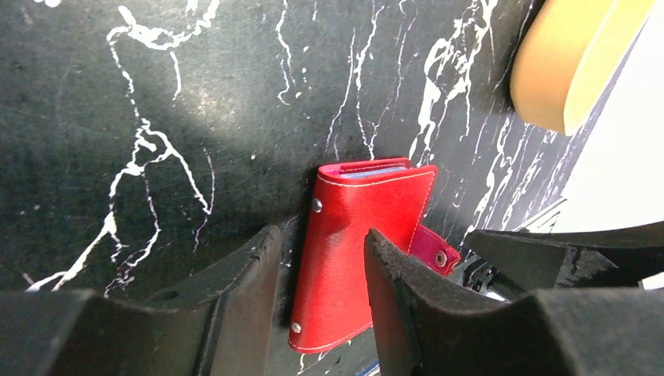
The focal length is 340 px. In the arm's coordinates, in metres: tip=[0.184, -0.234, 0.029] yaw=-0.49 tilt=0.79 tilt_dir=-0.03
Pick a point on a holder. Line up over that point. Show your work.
Holder: pixel (352, 251)
Spot straight below the gripper: (309, 223)
Error right in the image ≈ 0.018 m
Error up in the image ≈ -0.020 m
Image right, in the arm's axes = (cos(yaw), sin(yaw)) = (cos(-0.49), sin(-0.49)) = (0.882, -0.471)
Image up, in the arm's axes = (-sin(yaw), cos(yaw)) = (0.471, 0.882)
Move = error right × image right + error up × image up = 0.018 × (0.882, -0.471) + (-0.020) × (0.471, 0.882) = (0.006, -0.026) m
New position = tip + move = (0.184, -0.234) + (0.006, -0.026) = (0.190, -0.260) m
Distance to move = √(0.006² + (-0.026)²) = 0.027 m
Lined up before moving (within 0.02 m)? 0.027 ≥ 0.02, so no
